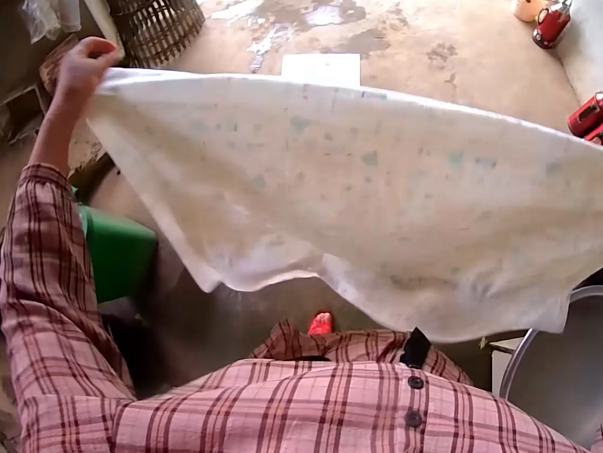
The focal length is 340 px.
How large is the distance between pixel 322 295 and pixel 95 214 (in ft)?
3.017

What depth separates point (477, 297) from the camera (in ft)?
1.925

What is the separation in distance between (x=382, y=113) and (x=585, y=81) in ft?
6.363

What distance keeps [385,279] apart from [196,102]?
1.417ft

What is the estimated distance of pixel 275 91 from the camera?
1.058 feet

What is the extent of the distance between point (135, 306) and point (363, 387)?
1.549 meters

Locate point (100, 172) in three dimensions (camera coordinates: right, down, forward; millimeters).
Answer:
(-1191, -297, 1678)

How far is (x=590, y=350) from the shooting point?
82.7 centimetres

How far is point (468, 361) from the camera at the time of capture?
1212 millimetres

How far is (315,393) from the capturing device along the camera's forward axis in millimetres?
208

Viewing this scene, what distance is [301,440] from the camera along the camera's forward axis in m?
0.179

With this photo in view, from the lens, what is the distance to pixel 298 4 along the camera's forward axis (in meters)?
1.853

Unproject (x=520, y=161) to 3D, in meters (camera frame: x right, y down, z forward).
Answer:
(0.236, -0.074, 0.305)

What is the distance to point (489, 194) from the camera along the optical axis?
34.4cm

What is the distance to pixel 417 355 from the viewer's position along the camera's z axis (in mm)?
332

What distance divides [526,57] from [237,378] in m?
2.148

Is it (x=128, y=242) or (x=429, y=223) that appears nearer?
(x=429, y=223)

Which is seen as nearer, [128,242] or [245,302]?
[128,242]

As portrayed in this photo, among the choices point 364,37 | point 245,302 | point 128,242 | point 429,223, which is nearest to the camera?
point 429,223

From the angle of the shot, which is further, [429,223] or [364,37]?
[364,37]

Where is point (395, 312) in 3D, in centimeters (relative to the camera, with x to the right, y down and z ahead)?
(18.1, 17.1, 62.6)

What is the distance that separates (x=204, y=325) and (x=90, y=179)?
1.059 metres

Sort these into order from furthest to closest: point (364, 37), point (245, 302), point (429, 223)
point (364, 37)
point (245, 302)
point (429, 223)
